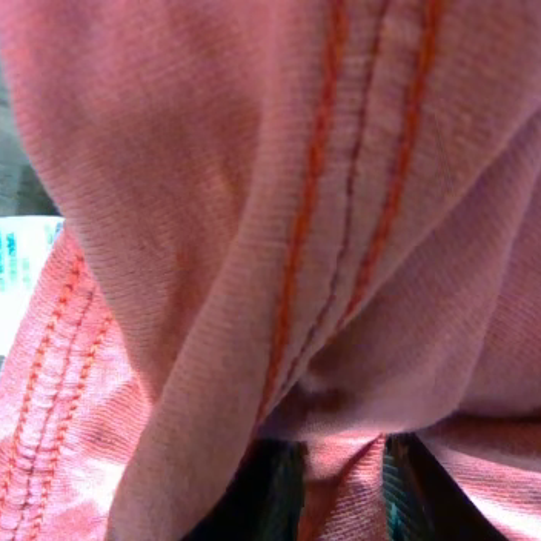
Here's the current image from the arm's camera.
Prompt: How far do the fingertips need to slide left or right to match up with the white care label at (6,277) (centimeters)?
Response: left: 5.3 centimeters

